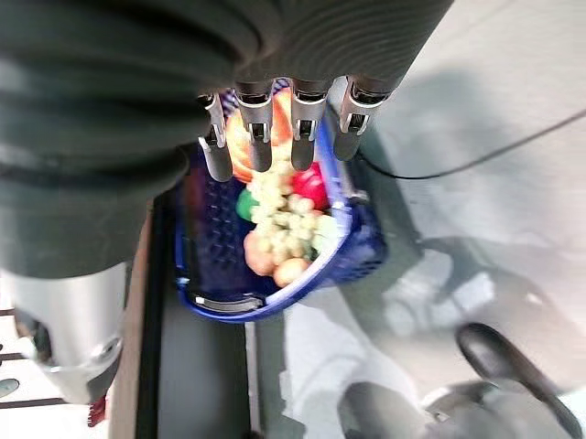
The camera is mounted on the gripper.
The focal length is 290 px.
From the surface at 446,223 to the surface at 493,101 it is 25.6 cm.
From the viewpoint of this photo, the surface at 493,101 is 56.4 cm away.
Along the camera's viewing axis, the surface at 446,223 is 56.9 cm out.
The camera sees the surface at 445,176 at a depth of 58.2 cm.
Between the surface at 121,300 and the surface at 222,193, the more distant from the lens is the surface at 222,193.
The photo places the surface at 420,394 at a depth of 56.5 cm.
